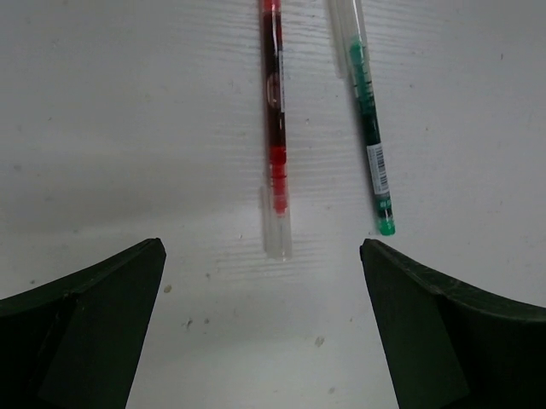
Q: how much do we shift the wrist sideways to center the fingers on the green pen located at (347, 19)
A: In the left-right direction, the green pen located at (347, 19) is displaced from the claw by 4.4 centimeters to the right.
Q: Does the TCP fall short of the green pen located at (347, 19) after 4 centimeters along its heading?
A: Yes.
